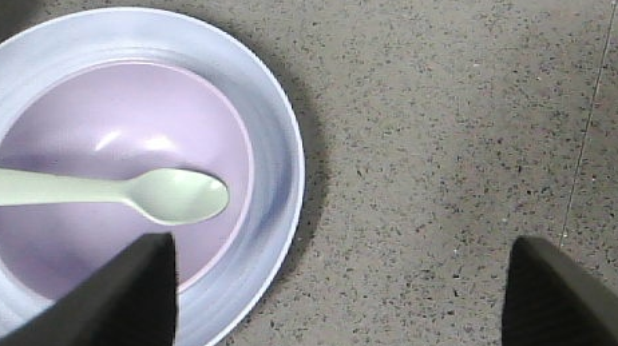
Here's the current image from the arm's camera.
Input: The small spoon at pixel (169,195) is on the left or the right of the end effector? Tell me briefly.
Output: From the hand's current position, the small spoon at pixel (169,195) is to the left.
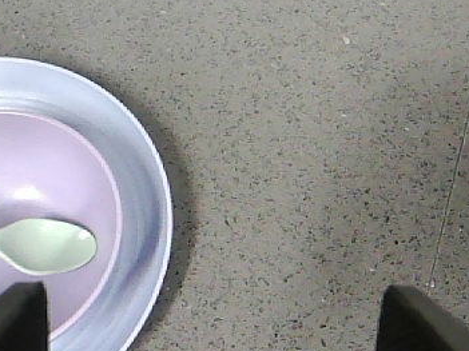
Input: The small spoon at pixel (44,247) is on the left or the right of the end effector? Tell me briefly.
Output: From the hand's current position, the small spoon at pixel (44,247) is to the left.
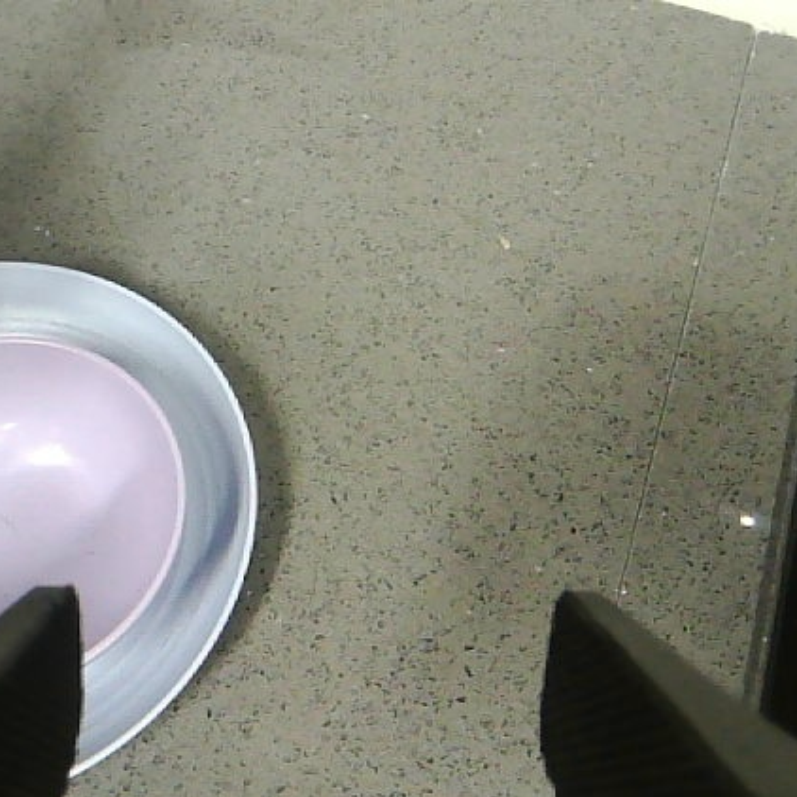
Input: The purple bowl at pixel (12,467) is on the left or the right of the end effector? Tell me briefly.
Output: From the hand's current position, the purple bowl at pixel (12,467) is to the left.
